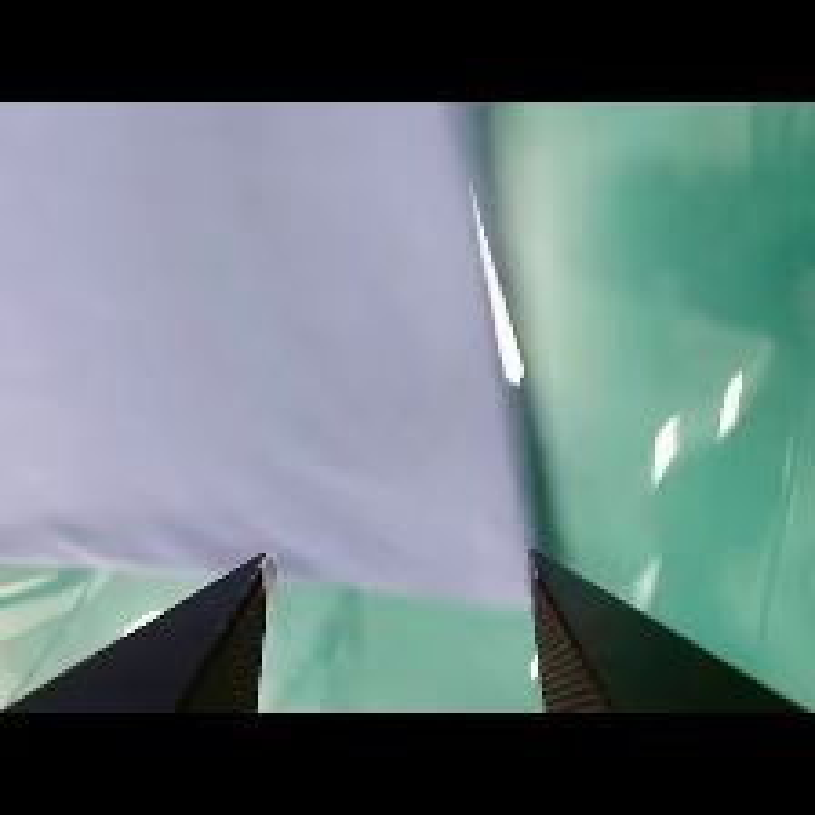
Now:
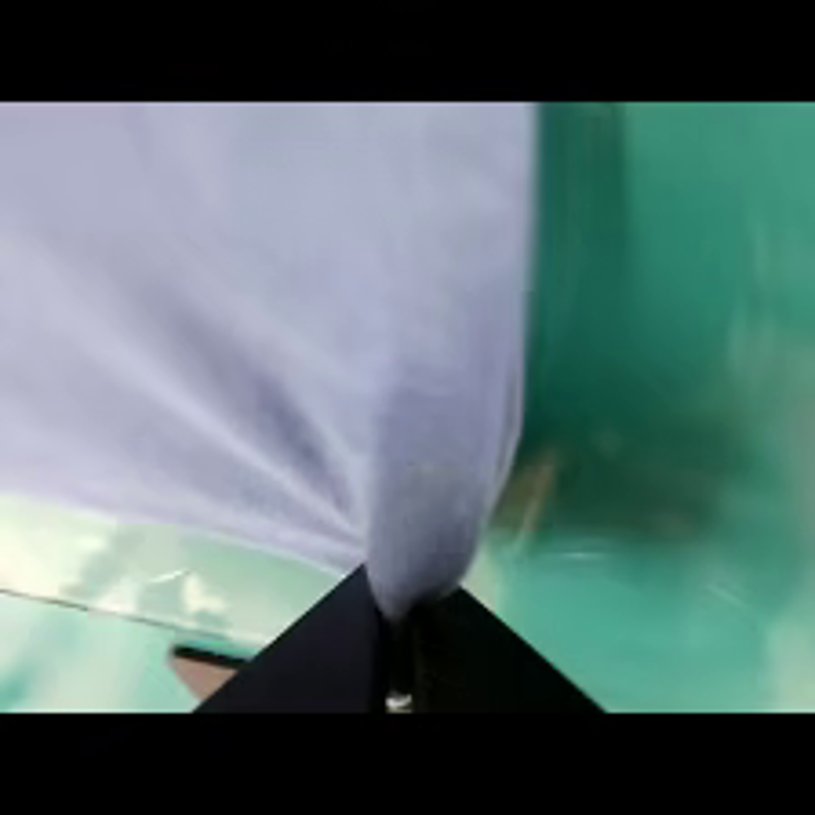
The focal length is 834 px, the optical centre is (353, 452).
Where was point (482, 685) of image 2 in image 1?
on the gripper
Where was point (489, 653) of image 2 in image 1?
on the gripper
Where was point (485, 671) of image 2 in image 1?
on the gripper
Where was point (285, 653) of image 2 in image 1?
on the gripper
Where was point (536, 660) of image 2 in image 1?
on the gripper
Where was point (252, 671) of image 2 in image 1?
on the gripper
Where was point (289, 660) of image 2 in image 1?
on the gripper
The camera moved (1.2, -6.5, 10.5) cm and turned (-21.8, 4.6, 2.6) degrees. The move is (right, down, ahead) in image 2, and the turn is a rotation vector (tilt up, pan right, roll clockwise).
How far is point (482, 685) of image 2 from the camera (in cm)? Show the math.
In image 1: it moves with the camera, so can't triangulate
Estimated depth ≈ 10.9 cm
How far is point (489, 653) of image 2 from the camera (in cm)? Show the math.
In image 1: it moves with the camera, so can't triangulate
Estimated depth ≈ 11.9 cm
